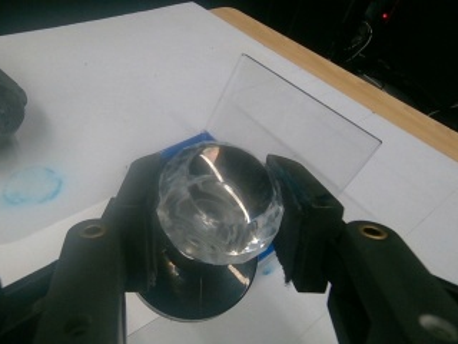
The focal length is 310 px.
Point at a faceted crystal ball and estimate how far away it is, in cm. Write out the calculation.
Location: (219, 205)
Endpoints: (158, 187), (280, 221)
Apparent size = √((280 − 158)² + (221 − 187)²) = 127 px
True size ≈ 3.6 cm
Distance from the camera = focal length × true size / apparent size = 310 × 3.6 / 127 = 8.8 cm
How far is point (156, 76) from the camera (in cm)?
40.7
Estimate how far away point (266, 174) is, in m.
0.092
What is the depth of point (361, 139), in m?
0.218
